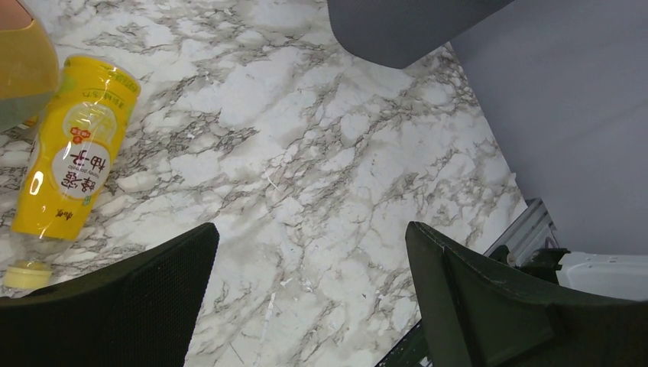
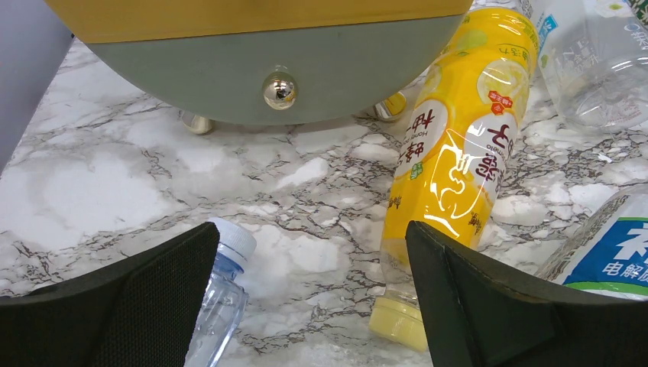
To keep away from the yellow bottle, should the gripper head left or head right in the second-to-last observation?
right
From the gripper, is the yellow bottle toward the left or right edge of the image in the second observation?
right
